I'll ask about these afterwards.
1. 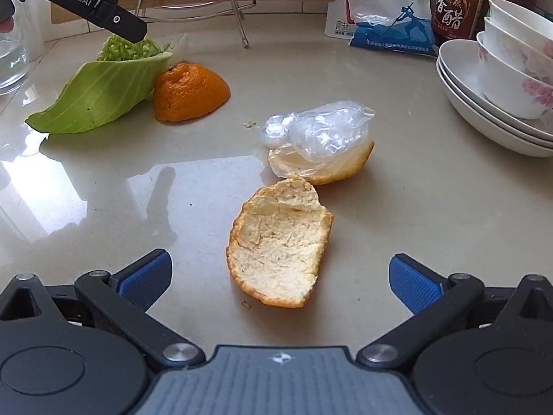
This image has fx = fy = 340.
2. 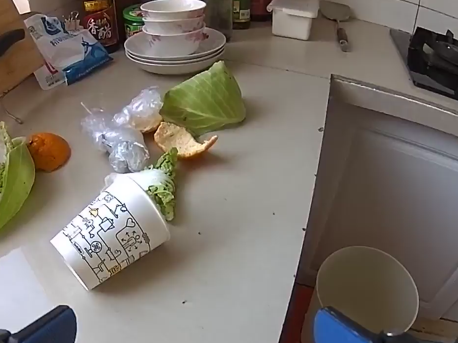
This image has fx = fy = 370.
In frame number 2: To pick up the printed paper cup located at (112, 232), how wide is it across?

That'd be about 58 millimetres.

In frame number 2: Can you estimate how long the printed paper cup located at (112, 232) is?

Maybe 84 millimetres.

